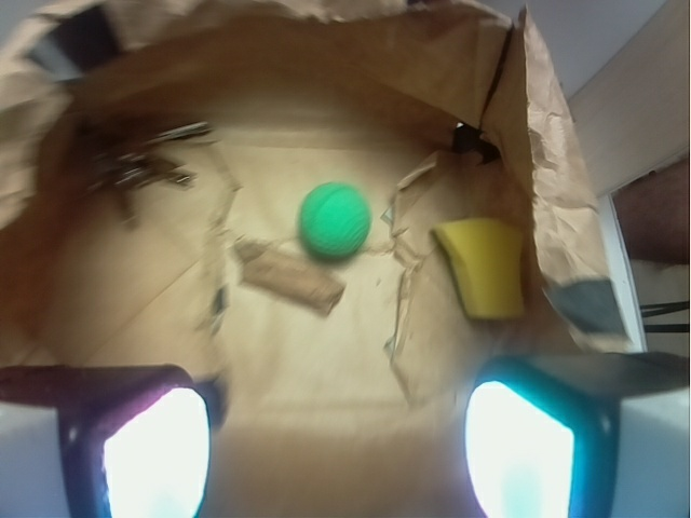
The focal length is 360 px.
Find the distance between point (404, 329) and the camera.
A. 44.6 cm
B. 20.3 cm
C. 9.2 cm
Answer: B.
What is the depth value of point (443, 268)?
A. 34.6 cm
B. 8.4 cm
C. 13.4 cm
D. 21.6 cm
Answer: D.
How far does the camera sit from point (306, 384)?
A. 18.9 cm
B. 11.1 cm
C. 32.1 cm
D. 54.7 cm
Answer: A.
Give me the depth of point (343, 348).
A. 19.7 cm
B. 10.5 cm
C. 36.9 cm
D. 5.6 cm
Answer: A.
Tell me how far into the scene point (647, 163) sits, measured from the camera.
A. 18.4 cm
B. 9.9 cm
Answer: A.
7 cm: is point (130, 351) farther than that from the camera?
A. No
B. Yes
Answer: B.
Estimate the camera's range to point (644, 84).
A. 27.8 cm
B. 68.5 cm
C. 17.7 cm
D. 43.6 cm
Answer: C.
